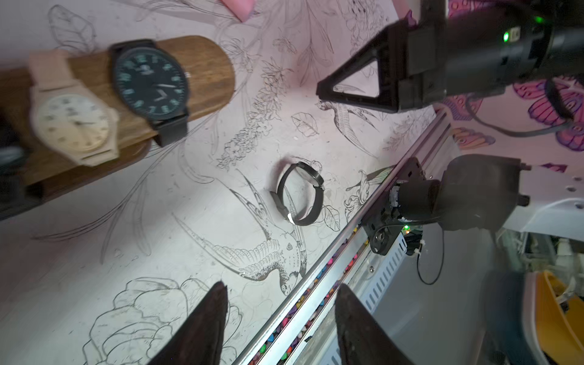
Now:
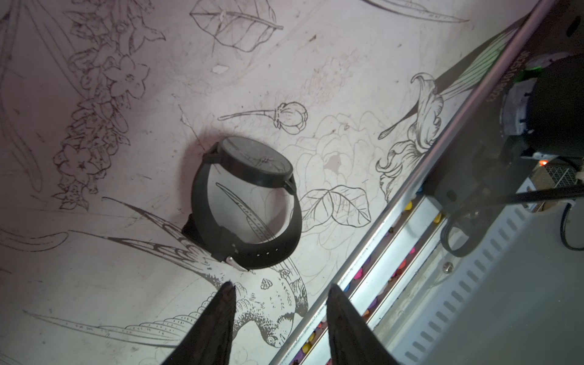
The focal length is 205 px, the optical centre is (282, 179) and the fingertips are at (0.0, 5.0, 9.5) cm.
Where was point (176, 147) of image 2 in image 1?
[272, 160]
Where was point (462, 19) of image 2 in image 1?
[376, 156]
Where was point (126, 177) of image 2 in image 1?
[249, 164]
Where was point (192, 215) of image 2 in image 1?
[277, 189]
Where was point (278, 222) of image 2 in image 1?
[302, 212]
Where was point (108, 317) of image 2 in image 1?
[209, 235]
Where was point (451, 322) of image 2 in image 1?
[373, 311]
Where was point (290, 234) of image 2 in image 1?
[312, 215]
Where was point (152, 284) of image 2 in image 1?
[238, 223]
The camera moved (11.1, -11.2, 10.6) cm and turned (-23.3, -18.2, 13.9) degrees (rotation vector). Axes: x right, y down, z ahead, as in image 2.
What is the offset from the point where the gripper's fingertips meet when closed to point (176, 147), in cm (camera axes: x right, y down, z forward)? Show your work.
Match in image 1: (272, 160)
Lens distortion: small
Corrected for the turn = (272, 160) rotated by (23.3, 18.2, -13.9) degrees = (325, 60)
Parallax in x = 325 - 176 = 149 px
Pixels from centre = 325 - 282 = 43 px
Depth = (focal length * move right - pixels from centre * move ahead) / parallax = (205 * 11.1 - 43 * 10.6) / 149 = (2275.5 - 455.8) / 149 = 1819.7 / 149 = 12.2 cm
Right of the camera: about -6.3 cm
Down from the camera: about -1.7 cm
From the fingertips = (right, down, depth) - fingertips = (-6.3, -1.7, 12.2) - (0.0, 5.0, 9.5) = (-6.3, -6.7, 2.7) cm
Between the fingers? no
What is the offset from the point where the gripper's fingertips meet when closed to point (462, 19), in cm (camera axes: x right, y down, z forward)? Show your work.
Match in image 1: (376, 156)
Lens distortion: small, but non-square pixels can throw off triangulation
Depth: about 14.7 cm
Right of the camera: about 13.0 cm
Down from the camera: about -10.8 cm
From the fingertips = (right, down, depth) - fingertips = (13.0, -10.8, 14.7) - (0.0, 5.0, 9.5) = (13.0, -15.8, 5.2) cm
Between the fingers? no
